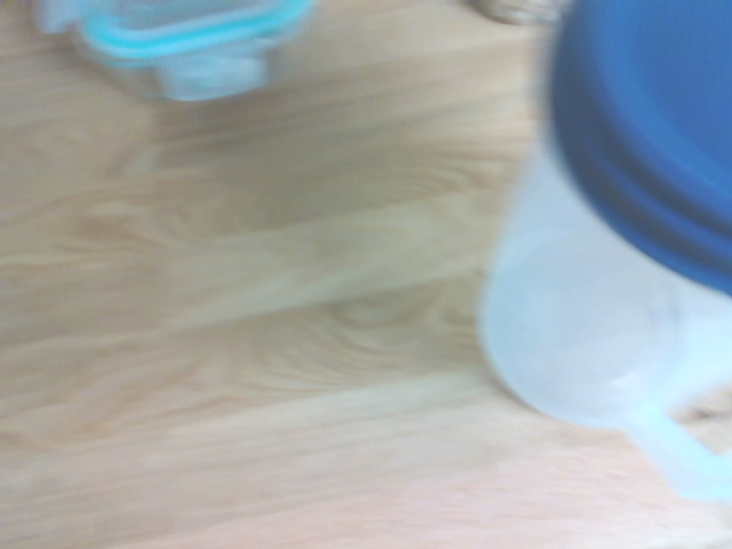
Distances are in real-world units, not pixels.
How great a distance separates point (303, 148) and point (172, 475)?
0.627 feet

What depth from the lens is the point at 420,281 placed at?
14.71 inches

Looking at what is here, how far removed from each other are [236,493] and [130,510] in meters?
0.050

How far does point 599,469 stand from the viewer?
341mm

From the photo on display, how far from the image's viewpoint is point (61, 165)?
397 millimetres

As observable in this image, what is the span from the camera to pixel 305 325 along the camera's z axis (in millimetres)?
364

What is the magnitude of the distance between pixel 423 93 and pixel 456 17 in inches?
2.22

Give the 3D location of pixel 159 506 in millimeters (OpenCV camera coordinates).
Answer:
(-100, 114, 336)

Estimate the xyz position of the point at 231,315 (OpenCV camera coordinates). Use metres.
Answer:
(-0.072, 0.025, 0.365)

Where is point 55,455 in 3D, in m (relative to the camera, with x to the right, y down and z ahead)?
(-0.153, 0.092, 0.344)

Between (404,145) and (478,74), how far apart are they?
65 mm

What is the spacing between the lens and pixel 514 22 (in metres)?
0.424

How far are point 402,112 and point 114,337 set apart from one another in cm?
20.5

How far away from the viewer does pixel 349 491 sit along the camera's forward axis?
0.338 meters

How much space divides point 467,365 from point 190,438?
0.472 feet

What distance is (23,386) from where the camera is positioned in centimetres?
35.4

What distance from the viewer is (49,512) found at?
13.21 inches

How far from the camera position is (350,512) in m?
0.334
